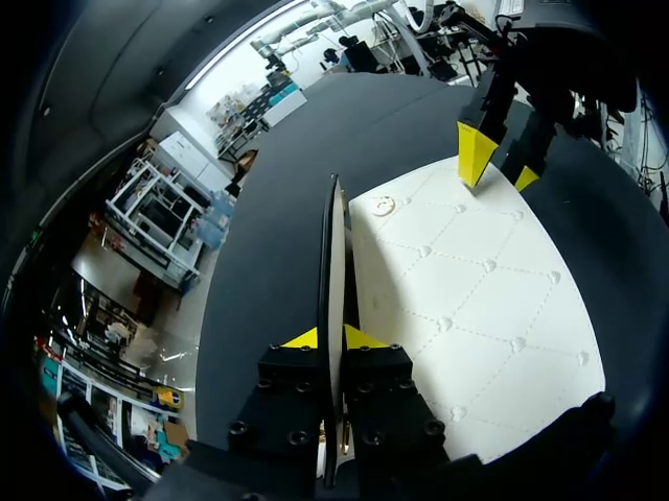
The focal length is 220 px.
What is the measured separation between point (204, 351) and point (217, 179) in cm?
474.1

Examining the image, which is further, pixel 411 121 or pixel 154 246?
pixel 154 246

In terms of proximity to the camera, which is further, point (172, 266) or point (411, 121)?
point (172, 266)

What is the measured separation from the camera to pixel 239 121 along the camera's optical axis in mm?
4217

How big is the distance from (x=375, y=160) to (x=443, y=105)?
187 millimetres

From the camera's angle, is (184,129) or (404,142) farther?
(184,129)

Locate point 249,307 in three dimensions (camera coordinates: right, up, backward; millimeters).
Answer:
(-127, -88, -307)

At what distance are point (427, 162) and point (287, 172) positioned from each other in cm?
37.0

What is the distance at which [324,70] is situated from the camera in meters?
3.794

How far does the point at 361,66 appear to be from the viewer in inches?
130.01

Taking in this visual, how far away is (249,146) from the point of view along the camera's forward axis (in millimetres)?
4603

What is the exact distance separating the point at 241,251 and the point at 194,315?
2704 mm

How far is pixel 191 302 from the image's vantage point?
2669 millimetres

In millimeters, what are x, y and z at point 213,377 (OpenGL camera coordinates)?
(-188, -201, -266)

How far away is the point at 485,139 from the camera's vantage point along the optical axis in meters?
0.110

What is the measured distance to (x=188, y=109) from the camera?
375.6cm

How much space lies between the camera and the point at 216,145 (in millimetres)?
4420

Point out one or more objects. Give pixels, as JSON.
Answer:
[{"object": "bag", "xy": [470, 283]}]
